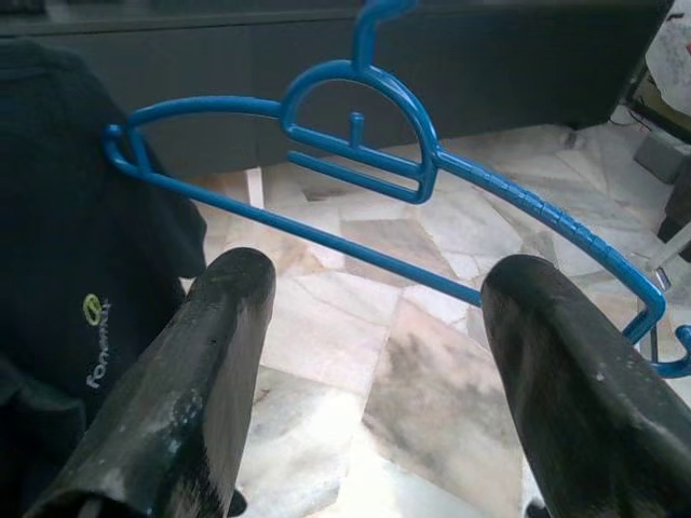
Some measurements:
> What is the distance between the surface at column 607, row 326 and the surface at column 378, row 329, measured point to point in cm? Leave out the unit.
94.7
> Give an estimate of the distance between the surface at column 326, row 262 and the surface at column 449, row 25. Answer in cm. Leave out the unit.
62.1
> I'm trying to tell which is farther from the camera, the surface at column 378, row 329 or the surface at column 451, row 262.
surface at column 451, row 262
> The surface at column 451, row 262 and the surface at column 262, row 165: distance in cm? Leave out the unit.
55.4
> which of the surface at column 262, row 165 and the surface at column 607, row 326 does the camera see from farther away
surface at column 262, row 165
